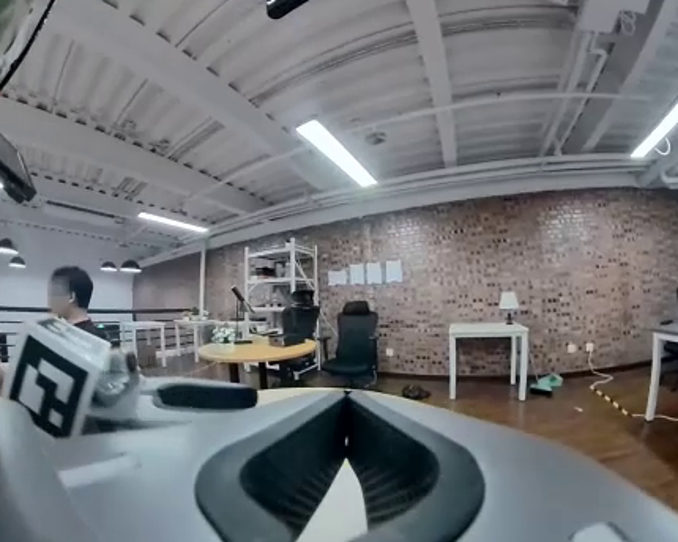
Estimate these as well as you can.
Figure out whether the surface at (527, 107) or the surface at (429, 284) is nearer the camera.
Should be the surface at (527, 107).
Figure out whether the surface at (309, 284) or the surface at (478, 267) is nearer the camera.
Should be the surface at (478, 267).
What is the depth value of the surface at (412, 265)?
The camera is 3.07 metres from the surface at (412, 265).
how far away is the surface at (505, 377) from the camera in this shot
2.38 metres from the camera.
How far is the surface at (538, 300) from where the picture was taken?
The surface at (538, 300) sits about 2.31 metres away.
